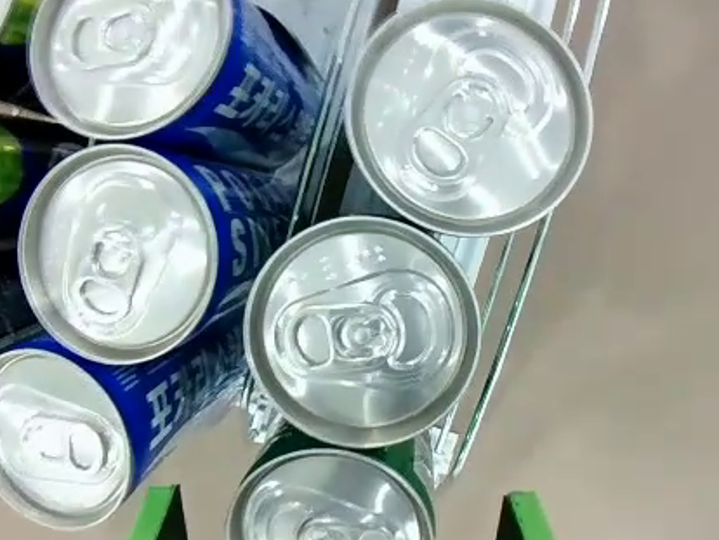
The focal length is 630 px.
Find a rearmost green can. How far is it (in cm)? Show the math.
Pixel: (330, 533)
Edges: (228, 537), (431, 537)
Apparent size = 431 - 228 = 203 px
True size ≈ 5.2 cm
Depth = focal length × true size / apparent size = 630 × 5.2 / 203 = 16.1 cm
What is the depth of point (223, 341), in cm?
19.5
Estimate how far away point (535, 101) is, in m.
0.13
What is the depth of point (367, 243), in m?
0.13
